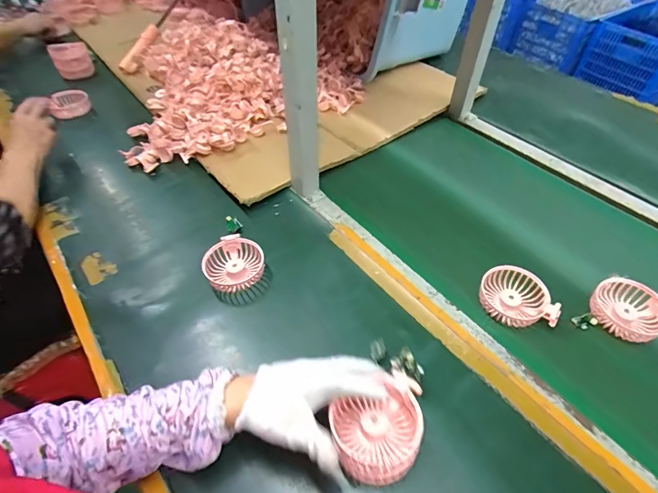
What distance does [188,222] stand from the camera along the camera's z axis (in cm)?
66.3

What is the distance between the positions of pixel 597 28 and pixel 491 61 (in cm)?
146.7

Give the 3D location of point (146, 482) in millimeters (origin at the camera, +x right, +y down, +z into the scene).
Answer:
(-186, 240, 385)

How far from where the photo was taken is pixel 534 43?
2.288 m

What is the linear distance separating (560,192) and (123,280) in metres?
0.752

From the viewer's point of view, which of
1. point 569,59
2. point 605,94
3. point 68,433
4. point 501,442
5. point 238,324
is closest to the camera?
point 68,433

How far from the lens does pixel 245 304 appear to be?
0.566 metres

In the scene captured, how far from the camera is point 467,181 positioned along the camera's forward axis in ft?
2.488

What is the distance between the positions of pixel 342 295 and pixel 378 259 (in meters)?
0.089

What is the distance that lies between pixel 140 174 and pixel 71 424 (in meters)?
0.501

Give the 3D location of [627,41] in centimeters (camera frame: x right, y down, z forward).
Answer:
(153.8, -106.0, 195.6)

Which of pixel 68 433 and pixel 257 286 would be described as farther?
pixel 257 286

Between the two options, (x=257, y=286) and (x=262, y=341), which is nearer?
(x=262, y=341)

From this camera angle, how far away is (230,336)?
52.5 cm

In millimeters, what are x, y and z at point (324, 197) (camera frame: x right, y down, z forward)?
(-8, -90, 699)

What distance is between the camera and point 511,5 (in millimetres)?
2288

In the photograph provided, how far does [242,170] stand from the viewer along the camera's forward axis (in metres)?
0.714

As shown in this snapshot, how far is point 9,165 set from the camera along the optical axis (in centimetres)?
66.6

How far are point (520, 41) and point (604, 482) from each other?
8.546ft

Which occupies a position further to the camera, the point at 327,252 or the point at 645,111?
the point at 645,111

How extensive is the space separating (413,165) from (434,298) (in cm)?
32.8

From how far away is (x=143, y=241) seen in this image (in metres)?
0.631

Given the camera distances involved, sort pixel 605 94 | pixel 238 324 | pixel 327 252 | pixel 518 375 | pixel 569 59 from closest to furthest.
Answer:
pixel 518 375, pixel 238 324, pixel 327 252, pixel 605 94, pixel 569 59
